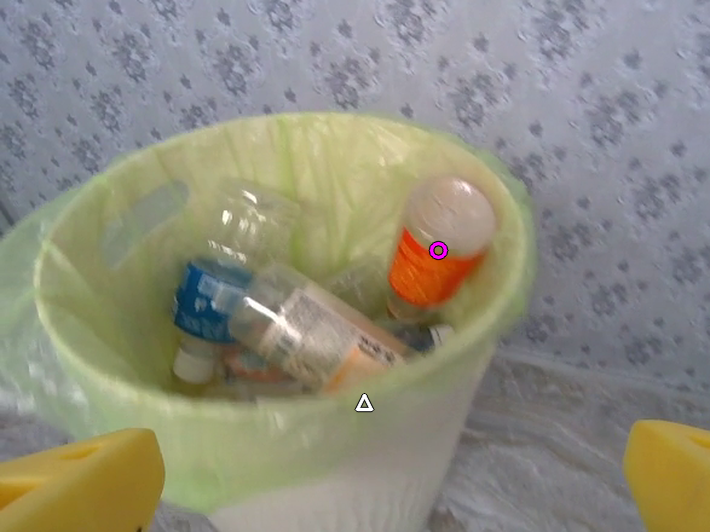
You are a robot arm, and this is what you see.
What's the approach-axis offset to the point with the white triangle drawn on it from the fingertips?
2.9 inches or so.
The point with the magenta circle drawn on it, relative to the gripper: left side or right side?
Right, judging by the image.
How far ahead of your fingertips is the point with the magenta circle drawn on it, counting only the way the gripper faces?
Looks like 7.2 inches.
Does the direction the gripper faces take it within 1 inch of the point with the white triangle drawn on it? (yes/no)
No
